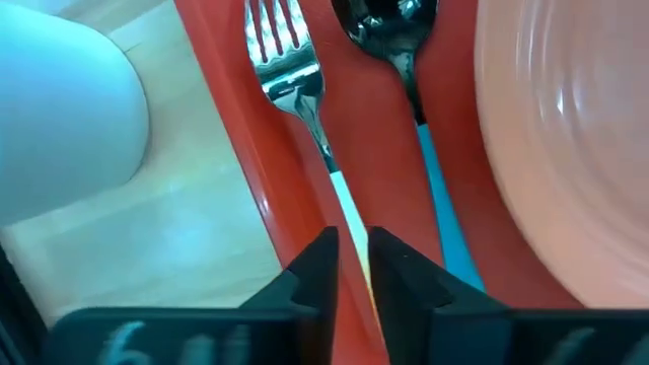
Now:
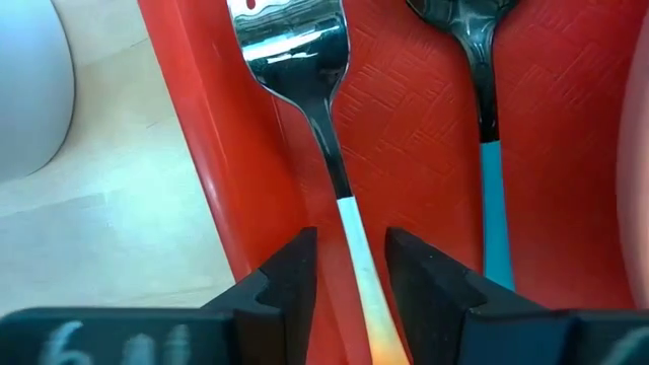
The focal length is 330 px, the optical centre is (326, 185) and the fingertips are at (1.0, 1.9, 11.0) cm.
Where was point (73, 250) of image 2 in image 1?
[150, 236]
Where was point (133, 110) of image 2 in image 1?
[190, 132]
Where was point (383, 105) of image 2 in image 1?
[351, 114]
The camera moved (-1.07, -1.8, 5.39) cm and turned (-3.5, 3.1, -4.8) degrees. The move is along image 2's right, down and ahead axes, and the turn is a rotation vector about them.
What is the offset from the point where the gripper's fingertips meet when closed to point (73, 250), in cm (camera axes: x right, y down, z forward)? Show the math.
In image 1: (150, 236)
Lens distortion: small
Corrected for the turn = (150, 236) rotated by (3.5, -3.1, 4.8) degrees = (125, 201)
Parallax in x = 125 - 73 = 52 px
Pixels from centre = 125 - 326 = -201 px
Depth = (focal length × move right - pixels from centre × move ahead) / parallax = (330 × (-1.07) - (-201) × 5.39) / 52 = (-353.1 - (-1083.39)) / 52 = 730.29 / 52 = 14.0 cm
Right of the camera ≈ -10.9 cm
Down from the camera ≈ 2.8 cm
From the fingertips = (right, down, depth) - fingertips = (-10.9, 2.8, 14.0) - (1.0, 1.9, 11.0) = (-11.9, 0.9, 3.0) cm
Between the fingers? no
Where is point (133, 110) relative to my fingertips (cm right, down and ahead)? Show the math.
In image 1: (190, 132)
Lens distortion: small
Corrected for the turn = (190, 132) rotated by (3.5, -3.1, 4.8) degrees = (173, 97)
Parallax in x = 173 - 133 = 40 px
Pixels from centre = 173 - 326 = -153 px
Depth = (focal length × move right - pixels from centre × move ahead) / parallax = (330 × (-1.07) - (-153) × 5.39) / 40 = (-353.1 - (-824.67)) / 40 = 471.57 / 40 = 11.8 cm
Right of the camera = (x - centre x) × depth / focal length = (133 - 326) × 11.8 / 330 = -6.9 cm
Down from the camera = (y - centre y) × depth / focal length = (110 - 185) × 11.8 / 330 = -2.7 cm
From the fingertips = (right, down, depth) - fingertips = (-6.9, -2.7, 11.8) - (1.0, 1.9, 11.0) = (-7.9, -4.6, 0.8) cm
Between the fingers? no
